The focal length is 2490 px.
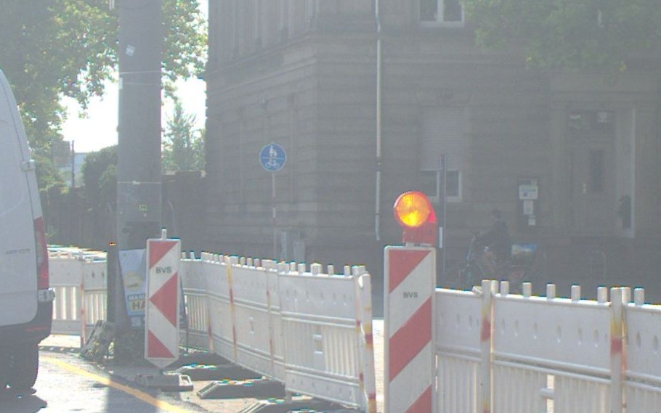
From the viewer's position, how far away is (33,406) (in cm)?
1901

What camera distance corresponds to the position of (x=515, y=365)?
13346mm

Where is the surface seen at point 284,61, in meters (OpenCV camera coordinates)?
(-1.13, -3.51, 60.70)

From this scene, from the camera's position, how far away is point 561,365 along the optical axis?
12359mm

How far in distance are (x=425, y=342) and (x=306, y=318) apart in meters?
5.23

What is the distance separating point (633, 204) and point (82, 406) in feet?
129

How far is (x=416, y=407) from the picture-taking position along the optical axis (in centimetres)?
1405

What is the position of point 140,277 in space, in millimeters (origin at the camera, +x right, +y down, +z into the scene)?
(-1936, 724, 25320)

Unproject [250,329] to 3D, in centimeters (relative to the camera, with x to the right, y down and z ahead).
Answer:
(-73, 112, 2287)

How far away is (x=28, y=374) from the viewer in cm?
1989

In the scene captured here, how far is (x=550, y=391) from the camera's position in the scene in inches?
495

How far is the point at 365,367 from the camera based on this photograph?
17.7m

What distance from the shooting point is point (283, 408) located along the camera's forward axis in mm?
18096

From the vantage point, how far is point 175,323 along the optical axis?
2148 centimetres
